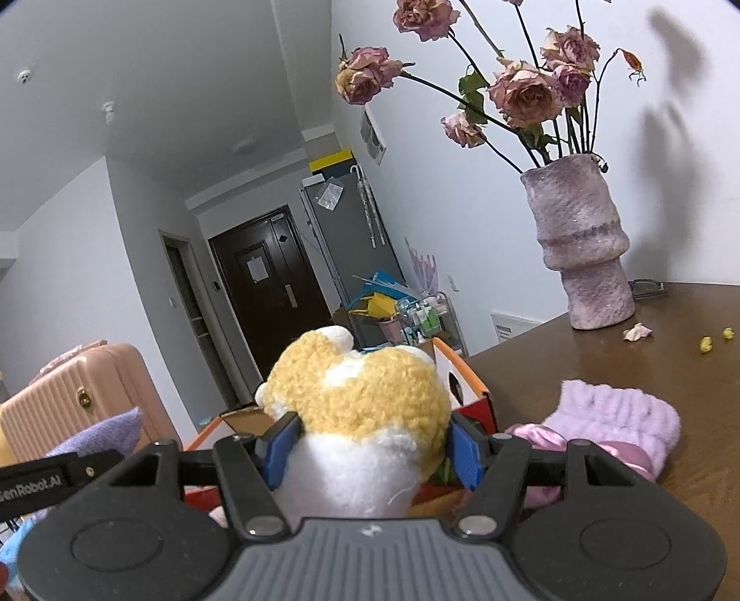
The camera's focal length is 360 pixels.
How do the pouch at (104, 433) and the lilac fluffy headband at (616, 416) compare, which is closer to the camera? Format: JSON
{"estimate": "pouch"}
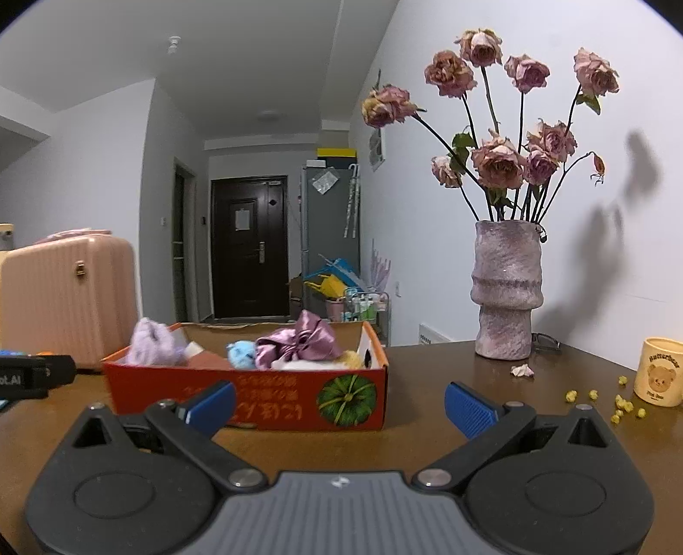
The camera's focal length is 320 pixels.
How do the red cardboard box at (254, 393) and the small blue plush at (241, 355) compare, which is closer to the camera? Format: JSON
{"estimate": "red cardboard box"}
